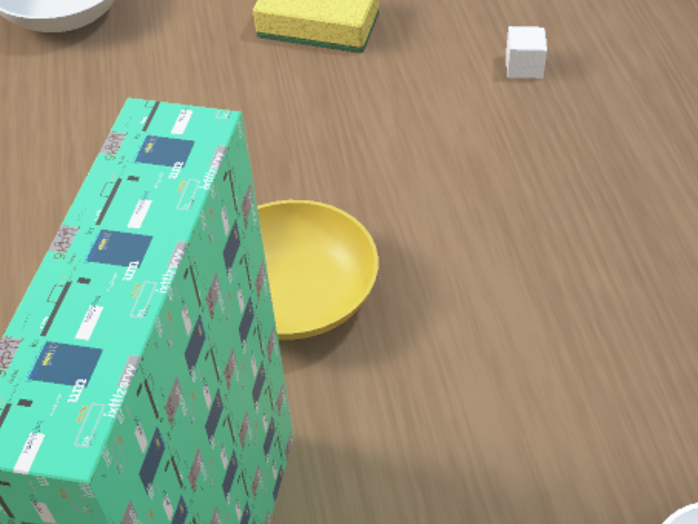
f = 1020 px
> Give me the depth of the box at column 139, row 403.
That's 40.2 cm.
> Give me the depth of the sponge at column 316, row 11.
That's 97.3 cm.
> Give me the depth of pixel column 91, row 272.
That's 42.6 cm.
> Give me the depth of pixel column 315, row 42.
That's 98.7 cm.
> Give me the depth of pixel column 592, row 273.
That's 79.5 cm.
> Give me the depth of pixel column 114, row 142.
That's 47.6 cm.
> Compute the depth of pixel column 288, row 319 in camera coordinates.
About 77.2 cm.
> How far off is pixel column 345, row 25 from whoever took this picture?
I'd say 96.2 cm.
